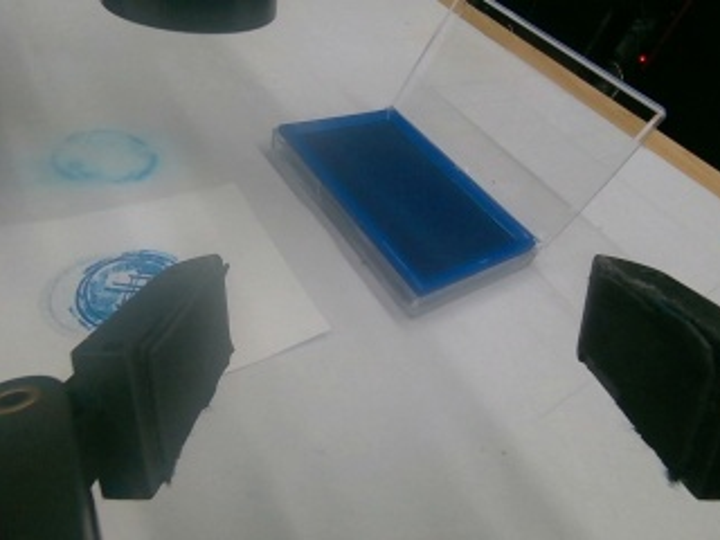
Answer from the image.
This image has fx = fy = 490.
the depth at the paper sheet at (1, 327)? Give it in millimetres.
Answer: 177
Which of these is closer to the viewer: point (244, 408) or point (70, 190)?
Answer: point (244, 408)
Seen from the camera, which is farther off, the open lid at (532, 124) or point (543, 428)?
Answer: open lid at (532, 124)
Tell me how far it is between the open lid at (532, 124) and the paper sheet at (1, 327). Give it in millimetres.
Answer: 270
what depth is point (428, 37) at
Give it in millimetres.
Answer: 459
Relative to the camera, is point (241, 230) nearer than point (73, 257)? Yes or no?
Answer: No.
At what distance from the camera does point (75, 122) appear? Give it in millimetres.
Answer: 263
